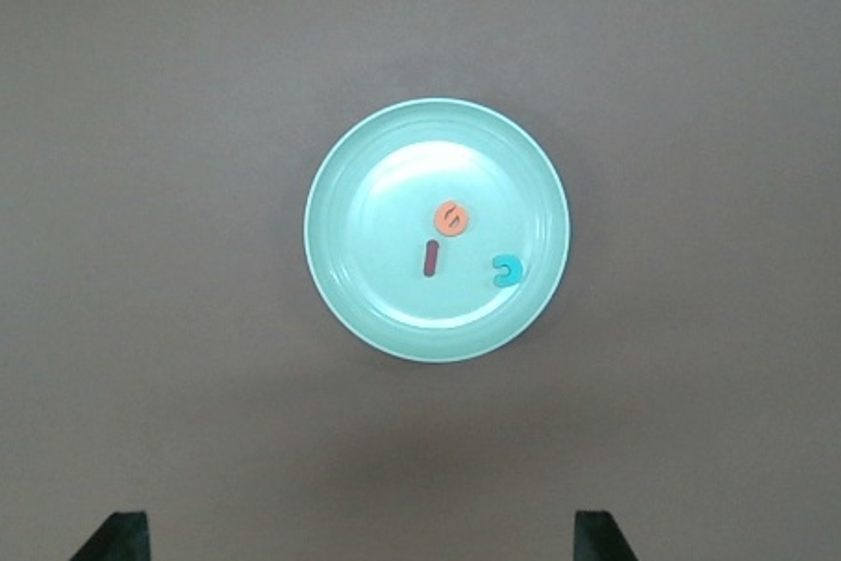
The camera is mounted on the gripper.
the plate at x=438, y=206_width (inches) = 7.7
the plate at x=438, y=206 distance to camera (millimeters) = 552
